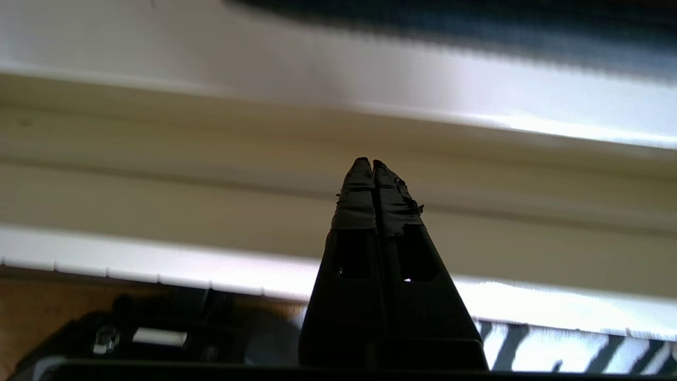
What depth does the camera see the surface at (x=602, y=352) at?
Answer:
around 25.4 inches
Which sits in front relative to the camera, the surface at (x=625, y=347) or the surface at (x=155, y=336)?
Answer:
the surface at (x=155, y=336)
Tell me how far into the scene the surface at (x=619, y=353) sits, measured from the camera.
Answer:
around 25.3 inches
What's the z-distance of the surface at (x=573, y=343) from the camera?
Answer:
around 25.4 inches
